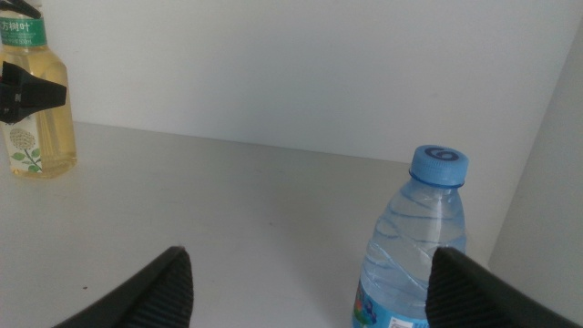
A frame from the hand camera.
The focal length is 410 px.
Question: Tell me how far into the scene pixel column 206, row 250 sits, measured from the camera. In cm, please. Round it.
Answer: 40 cm

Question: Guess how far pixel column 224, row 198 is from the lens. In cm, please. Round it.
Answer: 49 cm

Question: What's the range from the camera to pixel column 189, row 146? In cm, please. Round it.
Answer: 61 cm

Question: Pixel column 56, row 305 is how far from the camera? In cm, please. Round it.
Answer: 32 cm

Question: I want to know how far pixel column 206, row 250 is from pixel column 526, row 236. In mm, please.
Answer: 475 mm

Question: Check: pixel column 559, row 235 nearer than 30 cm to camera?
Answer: No

